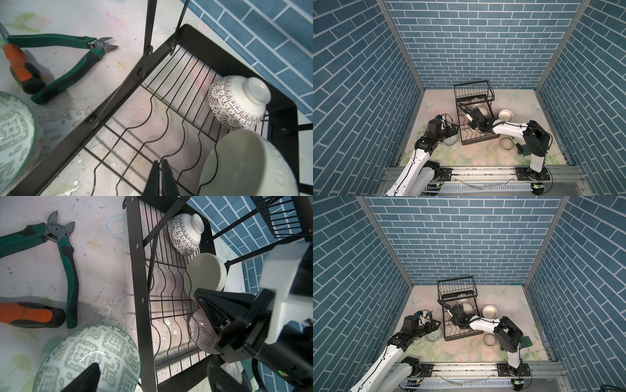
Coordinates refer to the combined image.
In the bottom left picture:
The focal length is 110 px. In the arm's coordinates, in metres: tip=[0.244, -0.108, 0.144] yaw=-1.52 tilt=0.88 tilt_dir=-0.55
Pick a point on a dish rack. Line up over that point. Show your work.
Dish rack: pixel (137, 267)
Where the gripper would land: (112, 348)
Offset right in the picture ≈ 0.024 m
Offset up in the picture ≈ 0.133 m
Picture right, in the arm's axes = (cos(yaw), sin(yaw)) = (cos(-1.52), sin(-1.52)) = (0.051, -0.999)
Picture up, in the arm's axes = (-sin(yaw), cos(yaw)) = (0.999, 0.051)
Move = offset right × picture right + offset up × picture up = 0.024 × (0.051, -0.999) + 0.133 × (0.999, 0.051) = (0.134, -0.017) m
New position = tip + move = (0.244, -0.108) + (0.134, -0.017) = (0.378, -0.125) m
Length of the move = √(0.134² + (-0.017)²) = 0.135 m
Lined up to begin with (within 0.02 m)? 0.135 ≥ 0.02, so no
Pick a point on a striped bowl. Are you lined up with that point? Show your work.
Striped bowl: pixel (199, 331)
Where the gripper would land: (112, 348)
Offset right in the picture ≈ 0.240 m
Offset up in the picture ≈ 0.023 m
Picture right, in the arm's axes = (cos(yaw), sin(yaw)) = (cos(-1.52), sin(-1.52)) = (0.051, -0.999)
Picture up, in the arm's axes = (-sin(yaw), cos(yaw)) = (0.999, 0.051)
Move = offset right × picture right + offset up × picture up = 0.240 × (0.051, -0.999) + 0.023 × (0.999, 0.051) = (0.035, -0.239) m
New position = tip + move = (0.244, -0.108) + (0.035, -0.239) = (0.279, -0.347) m
Length of the move = √(0.035² + (-0.239)²) = 0.242 m
Lined up (within 0.02 m)? 0.242 ≥ 0.02, so no
